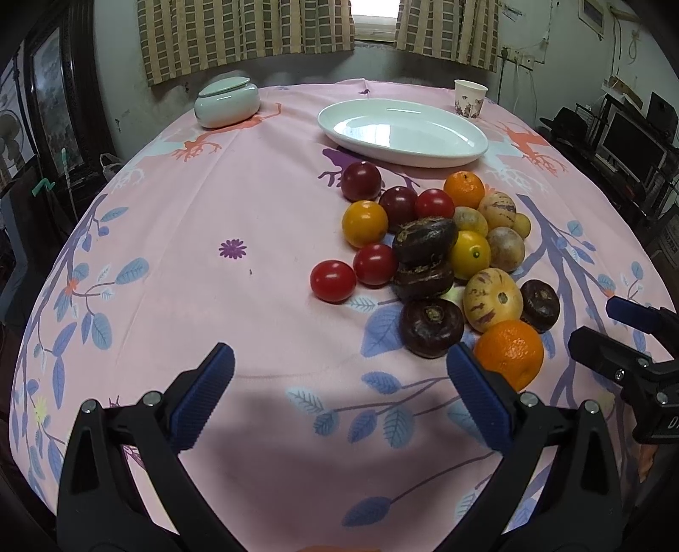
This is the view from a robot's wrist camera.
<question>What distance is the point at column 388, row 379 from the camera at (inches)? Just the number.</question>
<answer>5.6</answer>
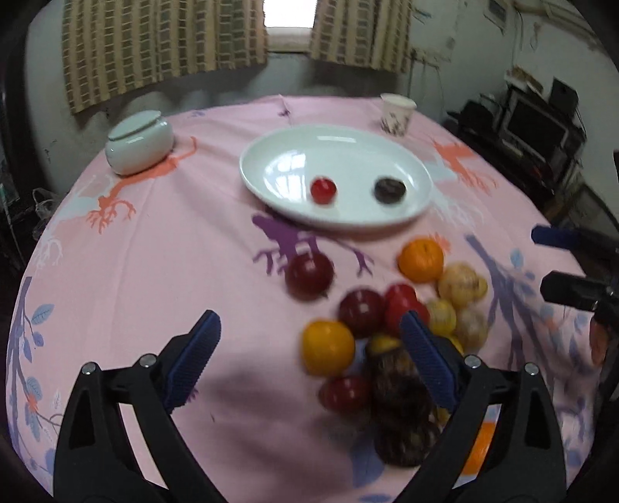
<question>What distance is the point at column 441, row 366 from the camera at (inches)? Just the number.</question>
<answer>2.7</answer>
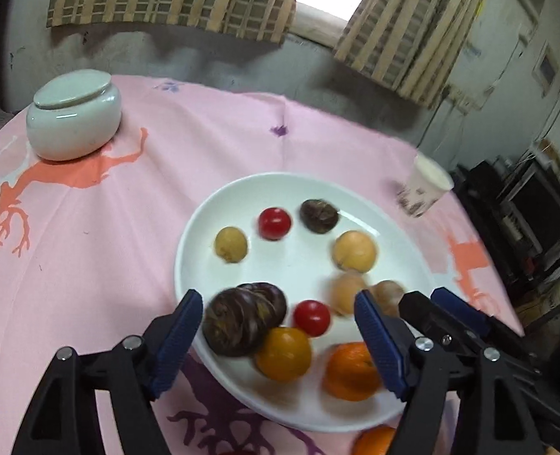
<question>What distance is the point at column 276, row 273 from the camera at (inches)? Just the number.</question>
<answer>8.7</answer>
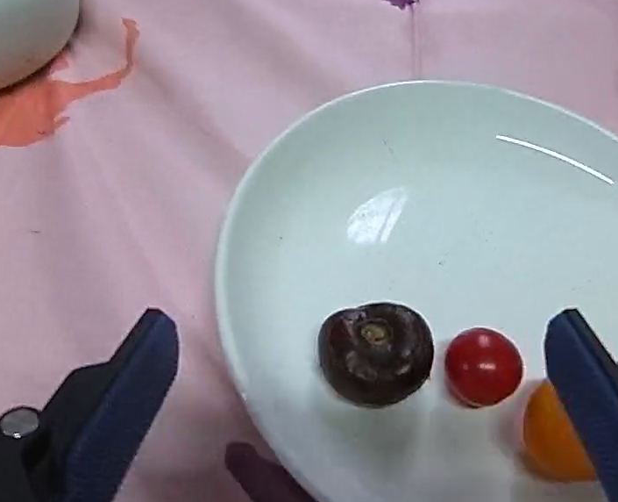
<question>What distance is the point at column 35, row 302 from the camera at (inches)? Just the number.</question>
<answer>8.3</answer>
